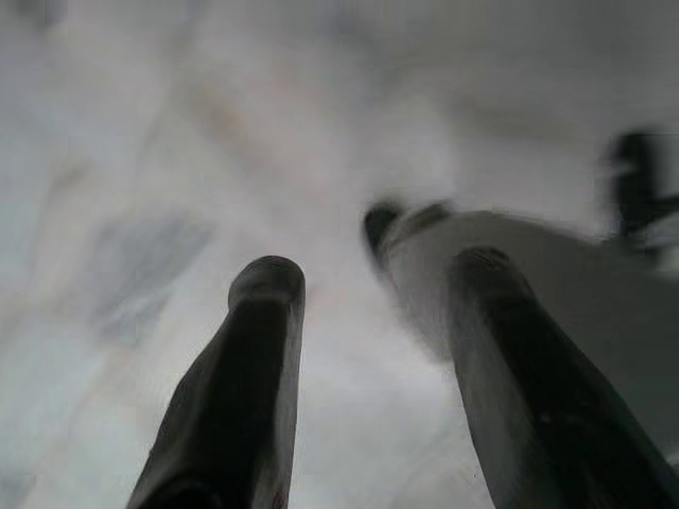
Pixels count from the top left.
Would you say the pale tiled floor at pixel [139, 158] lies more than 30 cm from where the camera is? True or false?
True
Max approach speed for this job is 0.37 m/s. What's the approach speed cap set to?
0.37 m/s
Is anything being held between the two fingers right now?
No, the gap between the fingers is empty.
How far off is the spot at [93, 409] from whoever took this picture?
About 67.1 cm
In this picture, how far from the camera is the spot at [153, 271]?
About 62.6 cm
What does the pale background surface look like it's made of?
Marble or similar stone
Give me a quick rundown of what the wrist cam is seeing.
Two dark gripper fingers reach in from the bottom edge over a pale, mottled surface with grey patches. A blurry grey shape with a dark tip sits behind the right finger, and there's a black object at the right edge. The background is out of focus.
